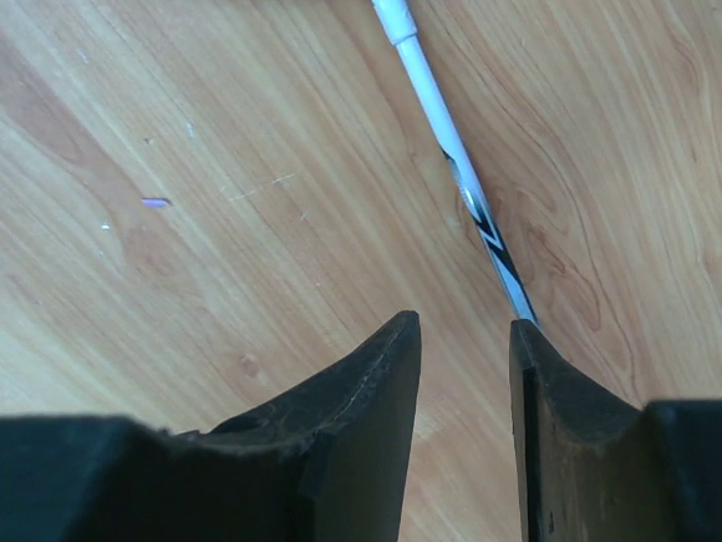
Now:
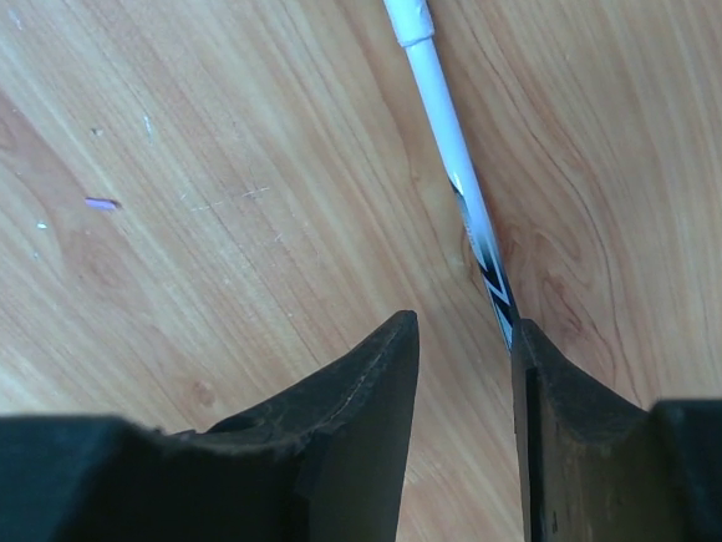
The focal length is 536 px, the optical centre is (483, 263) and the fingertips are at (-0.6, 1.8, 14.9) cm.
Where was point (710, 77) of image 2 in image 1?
[637, 48]
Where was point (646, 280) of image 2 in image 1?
[613, 223]
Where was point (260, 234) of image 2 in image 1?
[289, 215]
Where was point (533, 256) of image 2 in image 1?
[516, 211]
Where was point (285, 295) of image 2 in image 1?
[313, 267]
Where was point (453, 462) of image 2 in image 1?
[471, 408]
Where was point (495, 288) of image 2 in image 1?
[489, 237]
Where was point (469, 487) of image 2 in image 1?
[488, 431]
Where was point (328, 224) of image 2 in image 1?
[344, 201]
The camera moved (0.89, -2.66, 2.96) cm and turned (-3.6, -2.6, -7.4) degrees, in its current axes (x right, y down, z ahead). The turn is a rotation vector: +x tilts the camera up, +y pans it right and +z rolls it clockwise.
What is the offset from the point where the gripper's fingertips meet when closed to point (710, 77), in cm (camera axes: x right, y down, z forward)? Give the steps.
In image 1: (637, 48)
Lens distortion: small
Corrected for the turn = (637, 48) rotated by (3.6, 2.6, 7.4) degrees = (698, 29)
Disparity in y = 29 - 77 = -48 px
Pixels from centre = 29 - 263 = -234 px
Depth = (focal length * move down - pixels from centre * move ahead) / disparity = (536 * (-2.66) - (-234) * 2.96) / (-48) = (-1425.76 - (-692.64)) / (-48) = -733.12 / (-48) = 15.3 cm
Right of the camera = (x - centre x) * depth / focal length = (710 - 483) * 15.3 / 536 = 6.5 cm
Down from the camera = (y - centre y) * depth / focal length = (77 - 263) * 15.3 / 536 = -5.3 cm
From the fingertips = (right, down, depth) - fingertips = (6.5, -5.3, 15.3) - (-0.6, 1.8, 14.9) = (7.1, -7.1, 0.4) cm
If I closed now, would that point be between the fingertips? no
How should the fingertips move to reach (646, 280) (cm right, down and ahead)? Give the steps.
In image 1: (613, 223)
Lens distortion: small
Corrected for the turn = (613, 223) rotated by (3.6, 2.6, 7.4) degrees = (646, 207)
Disparity in y = 207 - 280 = -73 px
Pixels from centre = 207 - 263 = -56 px
Depth = (focal length * move down - pixels from centre * move ahead) / disparity = (536 * (-2.66) - (-56) * 2.96) / (-73) = (-1425.76 - (-165.76)) / (-73) = -1260 / (-73) = 17.3 cm
Right of the camera = (x - centre x) * depth / focal length = (646 - 483) * 17.3 / 536 = 5.3 cm
Down from the camera = (y - centre y) * depth / focal length = (280 - 263) * 17.3 / 536 = 0.5 cm
From the fingertips = (right, down, depth) - fingertips = (5.3, 0.5, 17.3) - (-0.6, 1.8, 14.9) = (5.9, -1.3, 2.4) cm
If I closed now, would that point be between the fingertips? no
